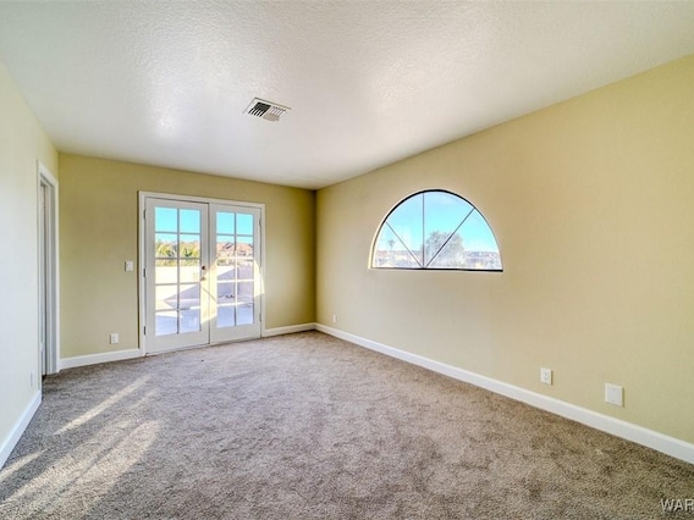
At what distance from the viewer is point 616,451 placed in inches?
84.9

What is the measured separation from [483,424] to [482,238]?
1.66 m

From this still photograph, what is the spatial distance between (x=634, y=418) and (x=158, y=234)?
16.6 feet

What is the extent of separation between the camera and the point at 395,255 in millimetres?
4281

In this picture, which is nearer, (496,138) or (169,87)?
(169,87)

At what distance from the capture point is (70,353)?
3.68 metres

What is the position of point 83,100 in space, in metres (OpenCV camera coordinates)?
(-2.06, -1.24, 2.50)

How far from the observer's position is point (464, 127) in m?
3.07

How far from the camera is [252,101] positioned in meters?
2.53

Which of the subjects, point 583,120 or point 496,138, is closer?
point 583,120

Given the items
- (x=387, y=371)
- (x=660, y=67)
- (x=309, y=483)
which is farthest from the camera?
(x=387, y=371)

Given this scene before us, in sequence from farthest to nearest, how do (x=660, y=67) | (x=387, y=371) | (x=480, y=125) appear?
(x=387, y=371), (x=480, y=125), (x=660, y=67)

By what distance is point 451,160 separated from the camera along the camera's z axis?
3470 mm

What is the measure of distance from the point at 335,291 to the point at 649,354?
3.73 m

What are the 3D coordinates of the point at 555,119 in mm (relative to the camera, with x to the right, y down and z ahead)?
(1645, -1117, 2652)

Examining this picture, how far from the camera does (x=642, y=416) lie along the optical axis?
225cm

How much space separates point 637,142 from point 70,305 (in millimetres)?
5498

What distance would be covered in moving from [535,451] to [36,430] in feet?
11.3

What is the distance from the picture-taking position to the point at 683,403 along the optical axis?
209cm

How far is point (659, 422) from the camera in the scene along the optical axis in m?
2.18

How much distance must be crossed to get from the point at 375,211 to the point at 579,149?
2397 mm

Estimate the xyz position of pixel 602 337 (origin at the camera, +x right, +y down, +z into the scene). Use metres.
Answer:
(1.84, 0.56, 2.42)

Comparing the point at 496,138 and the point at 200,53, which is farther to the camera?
the point at 496,138
